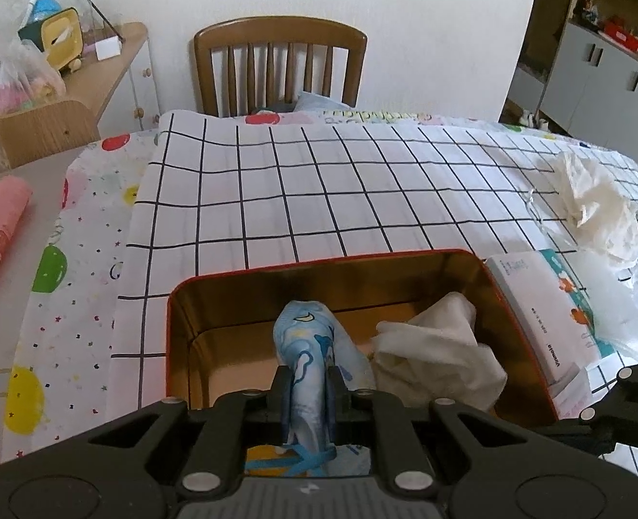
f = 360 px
Q1. farther from camera: the spot at (97,96) or the spot at (415,15)?
A1. the spot at (415,15)

Q2. farther from camera: the spot at (232,217) or the spot at (384,96)?
A2. the spot at (384,96)

Q3. farther from camera: the spot at (233,68) or the spot at (56,375)?
A3. the spot at (233,68)

Q4. Range to the spot at (191,197)? Use inches.
A4. 12.3 inches

Q5. Quick check: how far is the spot at (415,15) from the spot at (384,96)? Use inches.
A5. 12.4 inches

